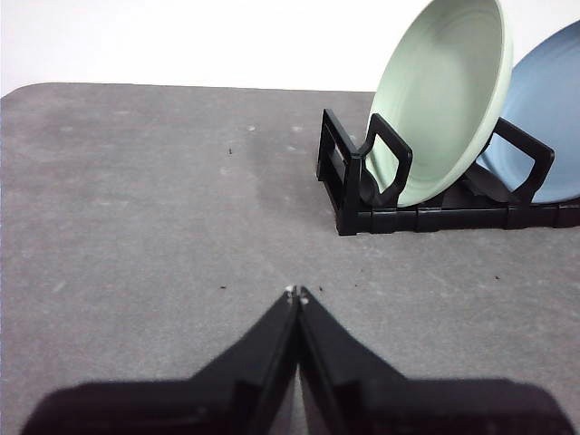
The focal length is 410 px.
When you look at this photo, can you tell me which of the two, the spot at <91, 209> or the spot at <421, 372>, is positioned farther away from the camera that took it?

The spot at <91, 209>

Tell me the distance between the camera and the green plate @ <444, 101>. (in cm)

Approximately 38.3 cm

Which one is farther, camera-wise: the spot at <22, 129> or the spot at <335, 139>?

The spot at <22, 129>

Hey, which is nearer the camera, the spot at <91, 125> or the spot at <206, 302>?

The spot at <206, 302>

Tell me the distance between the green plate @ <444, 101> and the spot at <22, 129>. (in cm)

Approximately 50.6 cm

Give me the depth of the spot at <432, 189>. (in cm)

Approximately 33.8 cm

